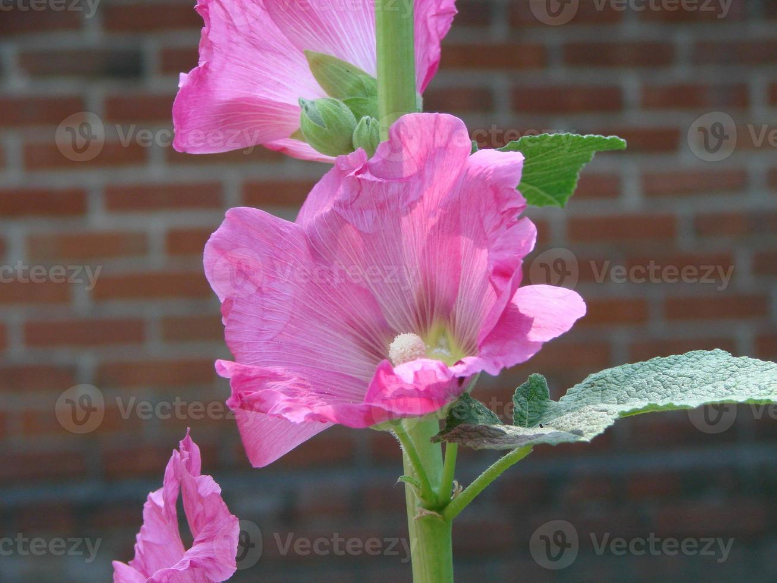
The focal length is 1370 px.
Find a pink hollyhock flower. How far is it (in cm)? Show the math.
Position in the image: (378, 288)
Endpoints: (232, 384), (521, 197)
Size in pixels = sqrt((521 - 232)^2 + (384 - 197)^2) = 344 px
Physical size: about 9.0 cm
Distance = focal length * physical size / size in pixels = 1370 * 9.0 / 344 = 35.8 cm
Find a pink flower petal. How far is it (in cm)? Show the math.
Position in the image: (528, 327)
Endpoints: (461, 372), (574, 291)
Size in pixels = sqrt((574 - 461)^2 + (372 - 291)^2) = 139 px
Physical size: about 3.4 cm
Distance = focal length * physical size / size in pixels = 1370 * 3.4 / 139 = 33.5 cm
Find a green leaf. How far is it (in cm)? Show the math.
Position in the image: (556, 163)
Endpoints: (519, 185), (617, 137)
Size in pixels = sqrt((617 - 519)^2 + (185 - 137)^2) = 109 px
Physical size: about 3.4 cm
Distance = focal length * physical size / size in pixels = 1370 * 3.4 / 109 = 42.7 cm
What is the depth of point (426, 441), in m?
0.380
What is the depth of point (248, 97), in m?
0.419
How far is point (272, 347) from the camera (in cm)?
36.0
